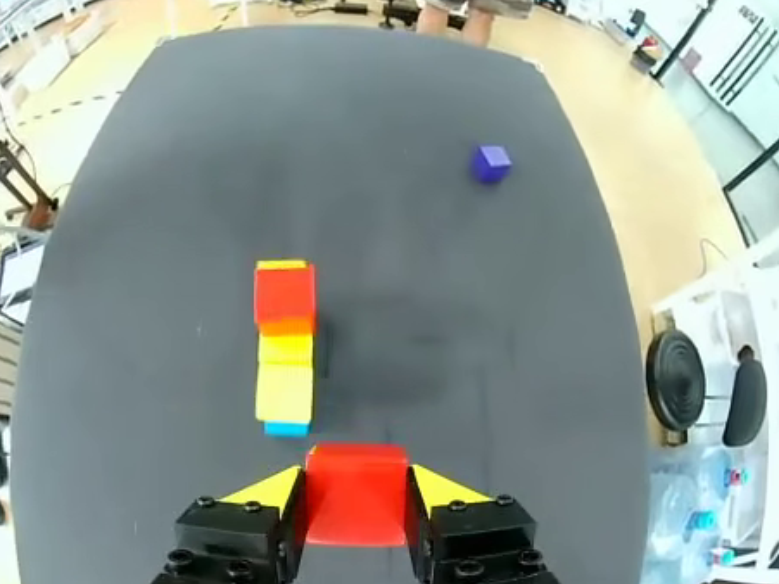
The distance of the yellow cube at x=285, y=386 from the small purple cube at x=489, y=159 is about 12 inches.
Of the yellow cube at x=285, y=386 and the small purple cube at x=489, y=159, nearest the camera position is the yellow cube.
